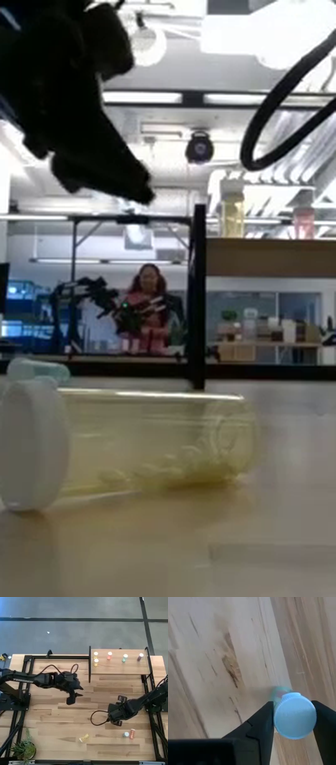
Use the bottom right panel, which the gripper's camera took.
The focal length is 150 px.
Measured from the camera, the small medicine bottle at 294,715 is 8.5 centimetres away.
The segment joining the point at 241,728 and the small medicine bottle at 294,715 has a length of 3.4 centimetres.
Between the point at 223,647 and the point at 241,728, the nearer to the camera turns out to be the point at 241,728.
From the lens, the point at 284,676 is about 14.6 centimetres away.
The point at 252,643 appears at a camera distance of 14.2 centimetres.
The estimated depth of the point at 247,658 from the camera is 14.3 centimetres.
